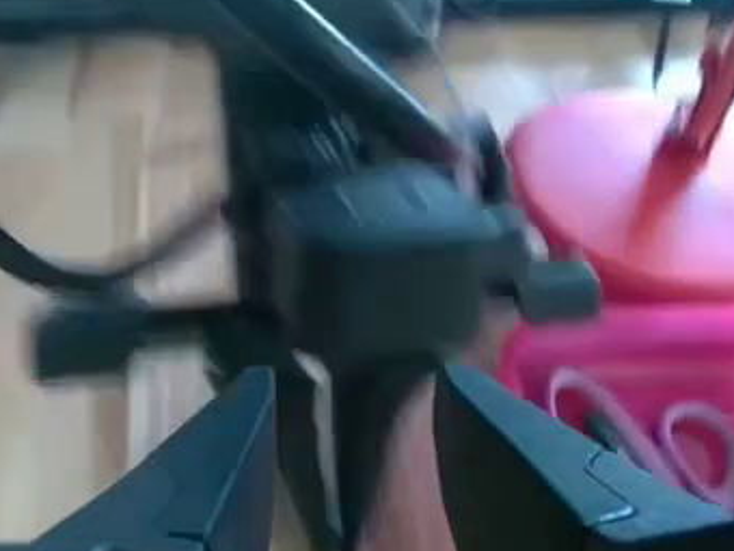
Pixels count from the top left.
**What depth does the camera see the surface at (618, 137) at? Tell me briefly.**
The estimated depth of the surface at (618, 137) from the camera is 0.366 meters.

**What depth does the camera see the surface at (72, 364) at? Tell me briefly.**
The estimated depth of the surface at (72, 364) from the camera is 0.176 meters.

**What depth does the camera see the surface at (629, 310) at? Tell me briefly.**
The estimated depth of the surface at (629, 310) from the camera is 0.295 meters.

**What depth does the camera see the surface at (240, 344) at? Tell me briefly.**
The estimated depth of the surface at (240, 344) from the camera is 0.195 meters.

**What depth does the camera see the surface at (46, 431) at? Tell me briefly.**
The estimated depth of the surface at (46, 431) from the camera is 0.257 meters.

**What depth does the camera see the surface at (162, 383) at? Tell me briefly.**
The estimated depth of the surface at (162, 383) from the camera is 0.276 meters.

